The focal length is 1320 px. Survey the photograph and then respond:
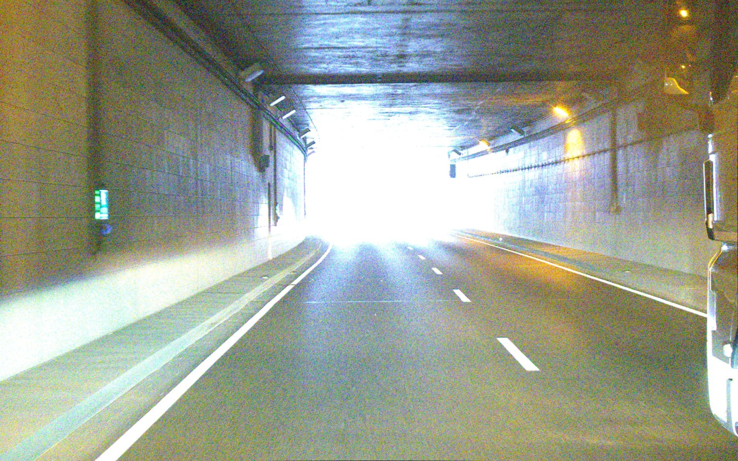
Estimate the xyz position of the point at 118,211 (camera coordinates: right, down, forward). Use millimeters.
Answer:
(-2672, -153, 14178)

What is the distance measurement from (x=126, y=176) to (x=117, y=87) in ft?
3.61

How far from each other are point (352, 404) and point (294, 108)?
98.6 feet

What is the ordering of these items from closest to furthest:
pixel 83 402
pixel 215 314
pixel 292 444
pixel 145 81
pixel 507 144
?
1. pixel 292 444
2. pixel 83 402
3. pixel 145 81
4. pixel 215 314
5. pixel 507 144

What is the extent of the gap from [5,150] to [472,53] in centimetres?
1757

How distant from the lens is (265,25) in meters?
22.4

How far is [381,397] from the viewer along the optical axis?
10717 mm

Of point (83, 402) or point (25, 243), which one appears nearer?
point (83, 402)

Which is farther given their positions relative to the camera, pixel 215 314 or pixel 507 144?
pixel 507 144

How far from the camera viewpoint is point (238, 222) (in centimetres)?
2558

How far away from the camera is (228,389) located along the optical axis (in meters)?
11.1

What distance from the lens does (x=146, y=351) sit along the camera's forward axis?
12687mm

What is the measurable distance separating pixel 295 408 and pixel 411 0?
36.3ft

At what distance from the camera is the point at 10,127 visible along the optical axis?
10.3 meters

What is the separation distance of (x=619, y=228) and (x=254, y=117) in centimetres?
1059

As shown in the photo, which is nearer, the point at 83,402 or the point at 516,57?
the point at 83,402

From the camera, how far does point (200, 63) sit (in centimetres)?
2075

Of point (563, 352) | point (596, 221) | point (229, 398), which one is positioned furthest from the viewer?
point (596, 221)

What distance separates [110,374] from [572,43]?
16.3 m

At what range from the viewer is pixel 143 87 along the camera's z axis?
1587 centimetres

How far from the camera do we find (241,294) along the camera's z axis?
21.2 meters

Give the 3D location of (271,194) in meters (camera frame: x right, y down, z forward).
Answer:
(-2.39, -0.78, 32.95)

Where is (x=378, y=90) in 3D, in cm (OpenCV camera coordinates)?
(33, -361, 3540)
